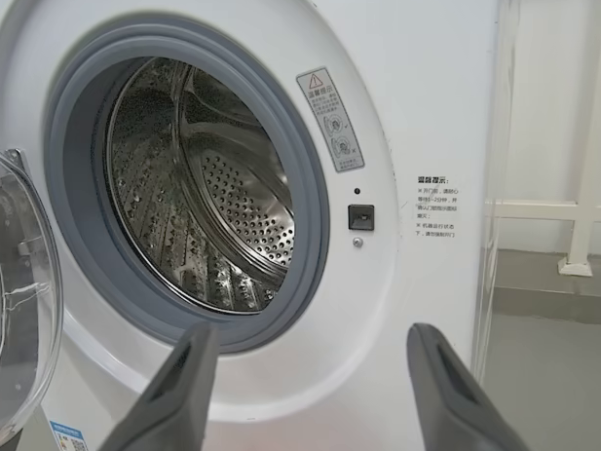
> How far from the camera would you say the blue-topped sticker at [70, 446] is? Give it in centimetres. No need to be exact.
67 centimetres
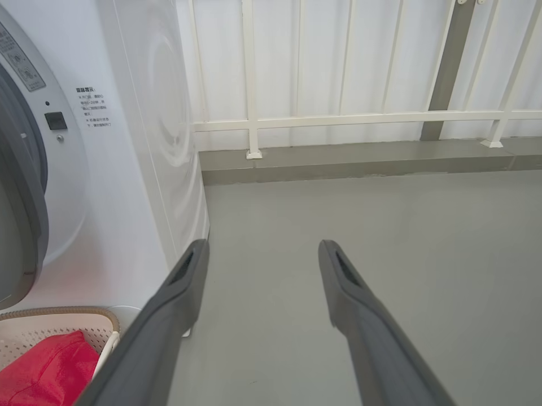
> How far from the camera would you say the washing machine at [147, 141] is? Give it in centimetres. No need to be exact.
38 centimetres
